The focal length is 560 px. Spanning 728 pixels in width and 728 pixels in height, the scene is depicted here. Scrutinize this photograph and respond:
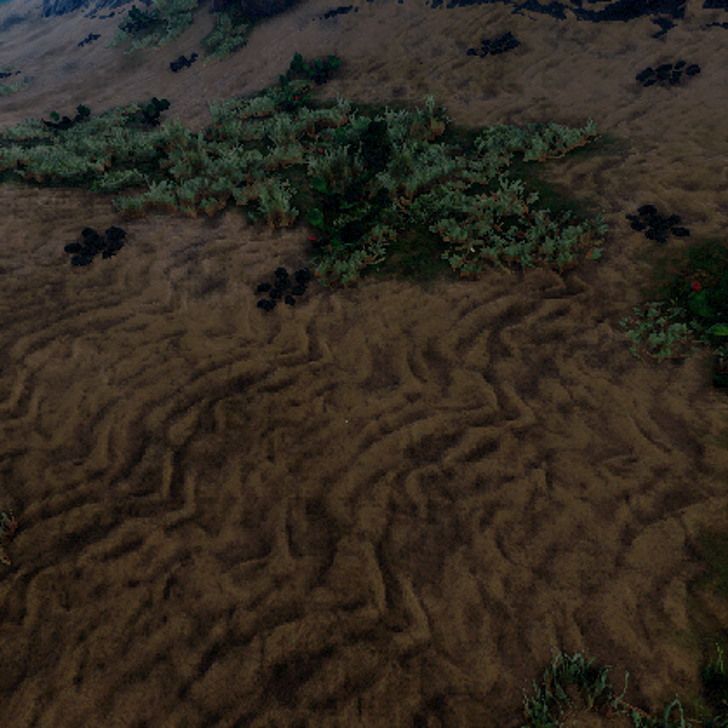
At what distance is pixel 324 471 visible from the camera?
3106mm

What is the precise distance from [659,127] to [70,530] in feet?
22.4

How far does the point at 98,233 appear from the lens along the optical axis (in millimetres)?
5545

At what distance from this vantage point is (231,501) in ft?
9.86

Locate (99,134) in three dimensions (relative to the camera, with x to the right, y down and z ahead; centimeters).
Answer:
(-417, -359, 876)

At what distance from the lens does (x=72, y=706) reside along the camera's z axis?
7.34ft

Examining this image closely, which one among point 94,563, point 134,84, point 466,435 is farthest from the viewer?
point 134,84

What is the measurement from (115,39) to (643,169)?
14757mm

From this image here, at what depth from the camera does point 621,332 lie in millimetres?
3746

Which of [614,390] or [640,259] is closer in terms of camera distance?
[614,390]

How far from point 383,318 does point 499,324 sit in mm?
839

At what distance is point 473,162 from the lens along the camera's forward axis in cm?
610

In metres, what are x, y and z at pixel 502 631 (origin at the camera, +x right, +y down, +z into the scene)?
(0.58, 1.14, 2.33)

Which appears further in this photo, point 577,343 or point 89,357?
point 89,357

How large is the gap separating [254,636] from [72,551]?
117cm

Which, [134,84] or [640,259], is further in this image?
[134,84]

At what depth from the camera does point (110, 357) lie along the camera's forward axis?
401 centimetres

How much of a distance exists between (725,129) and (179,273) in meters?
5.68

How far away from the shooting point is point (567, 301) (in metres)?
4.03

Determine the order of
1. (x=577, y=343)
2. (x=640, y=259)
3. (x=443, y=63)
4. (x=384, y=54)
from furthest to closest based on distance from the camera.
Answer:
(x=384, y=54)
(x=443, y=63)
(x=640, y=259)
(x=577, y=343)

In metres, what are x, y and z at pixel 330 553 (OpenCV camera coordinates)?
(-0.17, 0.94, 2.71)

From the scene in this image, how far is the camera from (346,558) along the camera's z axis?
2.64m

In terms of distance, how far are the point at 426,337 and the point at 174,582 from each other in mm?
2258
